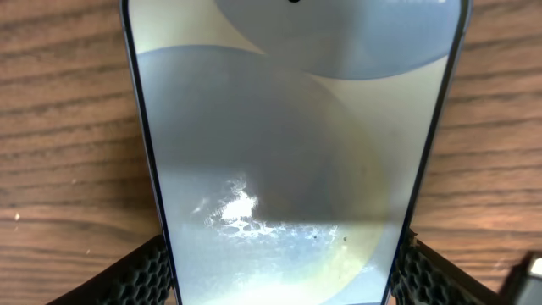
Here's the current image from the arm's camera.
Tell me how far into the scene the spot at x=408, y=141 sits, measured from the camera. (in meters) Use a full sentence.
The distance from the camera to the spot at x=408, y=141 is 0.072 m.
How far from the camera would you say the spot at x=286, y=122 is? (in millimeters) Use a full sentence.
In camera coordinates, the spot at x=286, y=122 has a depth of 69 mm.
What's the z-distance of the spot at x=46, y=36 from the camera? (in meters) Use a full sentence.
Along the camera's viewing axis, the spot at x=46, y=36 is 0.071 m out.
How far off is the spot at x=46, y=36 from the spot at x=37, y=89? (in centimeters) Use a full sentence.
Between the spot at x=37, y=89 and the spot at x=46, y=36, the distance is 1.6 cm.
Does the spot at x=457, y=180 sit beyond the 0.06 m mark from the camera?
Yes
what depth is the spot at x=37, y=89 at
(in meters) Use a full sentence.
The spot at x=37, y=89 lies at roughly 0.077 m from the camera.
